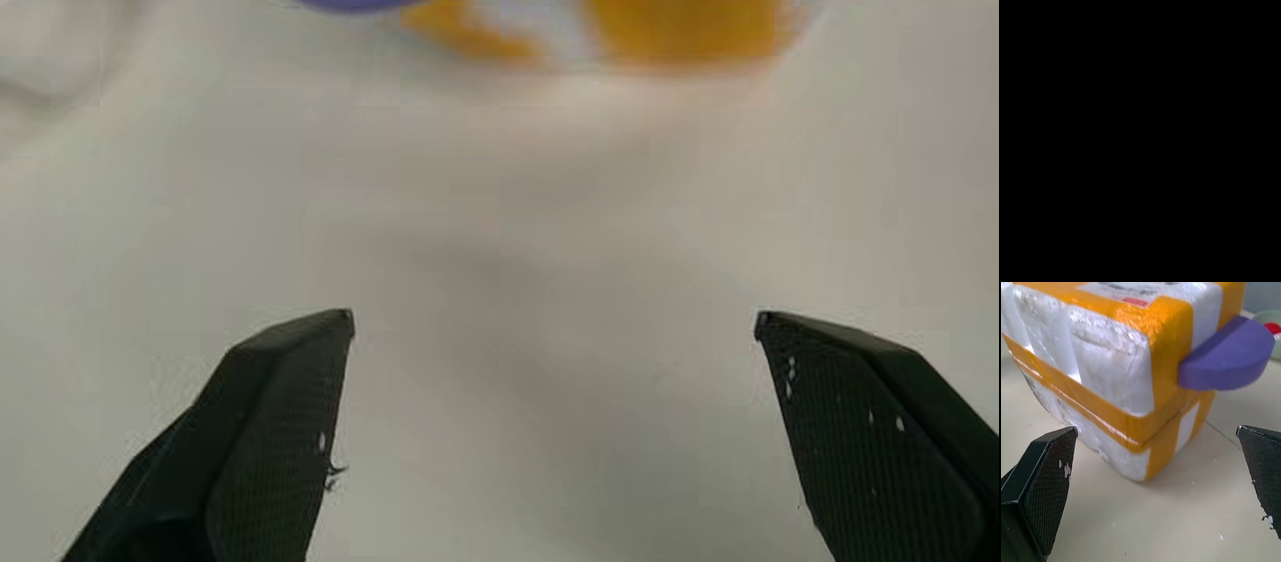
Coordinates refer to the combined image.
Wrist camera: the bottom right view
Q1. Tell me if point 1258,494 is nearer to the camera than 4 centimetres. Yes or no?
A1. No.

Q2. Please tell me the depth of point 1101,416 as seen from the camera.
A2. 20.7 centimetres.

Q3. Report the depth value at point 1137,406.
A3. 16.2 centimetres.

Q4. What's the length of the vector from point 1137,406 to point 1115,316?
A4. 5.9 centimetres.

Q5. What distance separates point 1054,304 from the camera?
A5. 15.6 centimetres.

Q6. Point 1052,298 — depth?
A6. 15.8 centimetres.

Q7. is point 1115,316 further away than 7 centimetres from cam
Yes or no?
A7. Yes.

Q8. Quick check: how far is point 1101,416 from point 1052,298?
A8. 10.1 centimetres.

